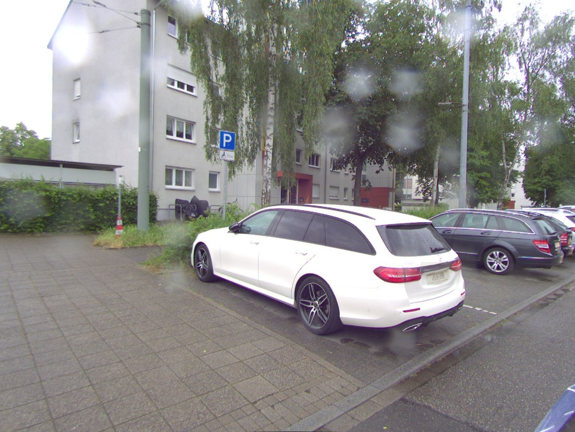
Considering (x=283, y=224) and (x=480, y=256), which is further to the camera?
(x=480, y=256)

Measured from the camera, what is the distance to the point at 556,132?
2739 cm

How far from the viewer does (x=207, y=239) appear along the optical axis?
635 cm

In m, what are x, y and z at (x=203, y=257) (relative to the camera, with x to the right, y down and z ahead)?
(-1.54, 0.73, 6.53)

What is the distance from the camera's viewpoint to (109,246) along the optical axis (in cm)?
918

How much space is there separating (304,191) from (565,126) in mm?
21415

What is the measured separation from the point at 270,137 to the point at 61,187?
7.20 meters

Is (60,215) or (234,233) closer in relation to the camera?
(234,233)

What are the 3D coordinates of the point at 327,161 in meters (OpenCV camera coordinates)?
(3.86, -5.03, 33.82)

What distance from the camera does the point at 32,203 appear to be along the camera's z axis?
37.1 ft

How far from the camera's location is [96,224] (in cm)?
1253

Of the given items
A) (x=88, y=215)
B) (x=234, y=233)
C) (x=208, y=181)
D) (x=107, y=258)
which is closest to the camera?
(x=234, y=233)

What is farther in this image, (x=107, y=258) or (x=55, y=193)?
(x=55, y=193)

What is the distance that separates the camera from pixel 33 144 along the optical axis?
180ft

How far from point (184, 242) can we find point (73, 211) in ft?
22.1

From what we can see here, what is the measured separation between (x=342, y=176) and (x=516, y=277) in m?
29.0

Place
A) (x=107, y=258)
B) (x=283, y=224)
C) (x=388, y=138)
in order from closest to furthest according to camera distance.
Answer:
(x=283, y=224), (x=107, y=258), (x=388, y=138)

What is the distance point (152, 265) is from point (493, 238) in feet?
25.1

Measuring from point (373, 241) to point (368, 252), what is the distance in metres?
0.13

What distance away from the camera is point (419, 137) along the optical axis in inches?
910

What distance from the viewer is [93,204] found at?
12.5m

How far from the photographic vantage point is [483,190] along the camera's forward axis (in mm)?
39767

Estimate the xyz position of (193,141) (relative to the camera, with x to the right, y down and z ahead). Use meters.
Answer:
(-5.48, -4.20, 20.95)
